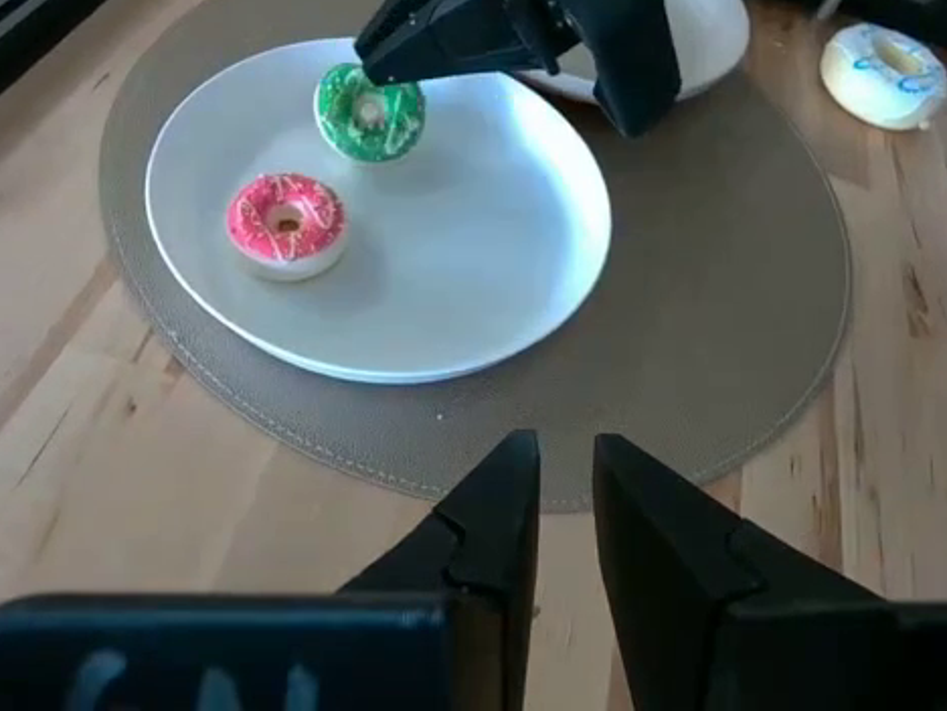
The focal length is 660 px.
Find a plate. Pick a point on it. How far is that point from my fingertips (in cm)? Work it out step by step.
Where the fingertips would meet: at (579, 468), depth ≈ 11.0 cm
Plate: at (466, 272), depth ≈ 30.1 cm
Forward = object depth − fingertip depth = 30.1 − 11.0 = 19.1 cm
Right of the fingertips ≈ -3.4 cm
Down from the fingertips ≈ -5.6 cm
Straight-line distance = √(forward² + right² + down²) = √(19.1² + (-3.4)² + (-5.6)²) = 20.2 cm
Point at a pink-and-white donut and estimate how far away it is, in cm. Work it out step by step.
Pixel: (286, 221)
Opposite edges: (227, 227), (345, 227)
Span in the image = 345 − 227 = 118 px
Actual span ≈ 4.7 cm
Depth = focal length × actual span ÷ span in the image = 660 × 4.7 ÷ 118 = 26.3 cm
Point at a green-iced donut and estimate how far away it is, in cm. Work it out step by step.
Pixel: (367, 114)
Opposite edges: (315, 98), (419, 133)
Span in the image = √((419 − 315)² + (133 − 98)²) = 110 px
Actual span ≈ 5.1 cm
Depth = focal length × actual span ÷ span in the image = 660 × 5.1 ÷ 110 = 30.6 cm
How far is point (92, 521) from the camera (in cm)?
22.0
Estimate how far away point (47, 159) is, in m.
0.29
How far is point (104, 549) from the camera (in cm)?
21.6
